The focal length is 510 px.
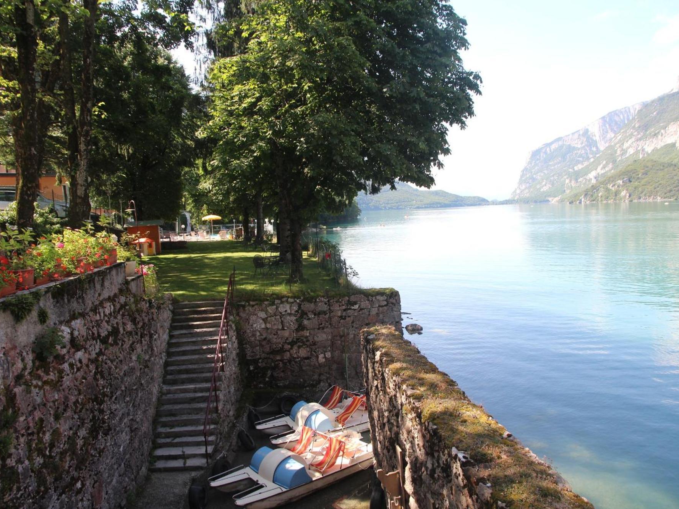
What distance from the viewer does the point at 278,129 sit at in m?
17.6

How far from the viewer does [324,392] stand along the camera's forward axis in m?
15.8

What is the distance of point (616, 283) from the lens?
119ft

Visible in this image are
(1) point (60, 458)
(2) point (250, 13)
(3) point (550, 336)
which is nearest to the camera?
(1) point (60, 458)

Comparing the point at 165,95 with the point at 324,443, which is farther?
the point at 165,95

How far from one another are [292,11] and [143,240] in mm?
12109

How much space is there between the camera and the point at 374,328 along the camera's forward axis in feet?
36.5

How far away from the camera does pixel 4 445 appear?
5990 millimetres

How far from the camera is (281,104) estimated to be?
1825 cm

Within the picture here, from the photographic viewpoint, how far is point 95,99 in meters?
20.6

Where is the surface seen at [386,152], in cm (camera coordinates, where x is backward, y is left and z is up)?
(-1576, -147, 316)

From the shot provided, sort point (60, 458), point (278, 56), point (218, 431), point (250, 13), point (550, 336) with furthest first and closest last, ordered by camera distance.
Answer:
point (550, 336) → point (250, 13) → point (278, 56) → point (218, 431) → point (60, 458)

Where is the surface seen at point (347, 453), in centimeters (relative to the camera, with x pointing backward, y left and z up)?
(-1231, -20, -483)

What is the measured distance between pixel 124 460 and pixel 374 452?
15.9ft

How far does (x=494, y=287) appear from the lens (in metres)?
37.1

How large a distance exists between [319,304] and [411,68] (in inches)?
331

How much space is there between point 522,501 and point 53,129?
24.7 meters

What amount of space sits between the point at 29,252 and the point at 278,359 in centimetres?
882

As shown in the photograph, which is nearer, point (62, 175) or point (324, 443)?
point (324, 443)

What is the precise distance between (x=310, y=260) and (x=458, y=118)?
12100 mm

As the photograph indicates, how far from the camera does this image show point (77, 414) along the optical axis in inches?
316

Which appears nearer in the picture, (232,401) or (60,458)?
(60,458)

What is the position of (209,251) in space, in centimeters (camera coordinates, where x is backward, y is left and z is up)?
(-3082, 782, 18)
